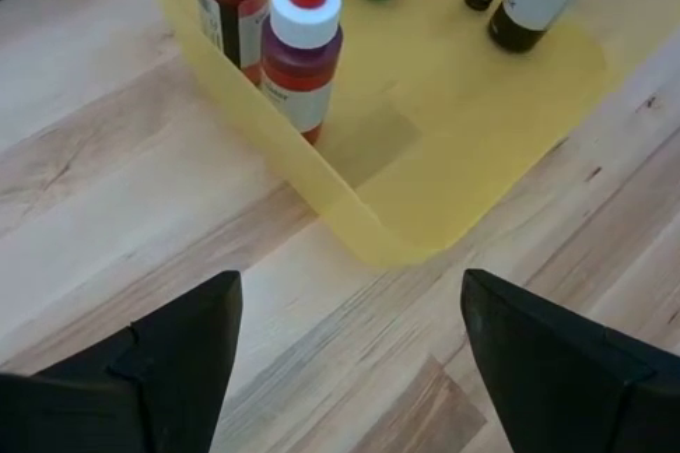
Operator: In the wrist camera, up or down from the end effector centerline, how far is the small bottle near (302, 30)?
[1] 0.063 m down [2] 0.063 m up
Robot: [2] 0.063 m up
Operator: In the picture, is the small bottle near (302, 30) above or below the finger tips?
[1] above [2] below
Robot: [1] above
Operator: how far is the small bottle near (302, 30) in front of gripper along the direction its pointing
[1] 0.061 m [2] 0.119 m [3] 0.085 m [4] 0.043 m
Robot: [3] 0.085 m
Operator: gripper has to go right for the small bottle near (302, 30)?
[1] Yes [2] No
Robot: [2] No
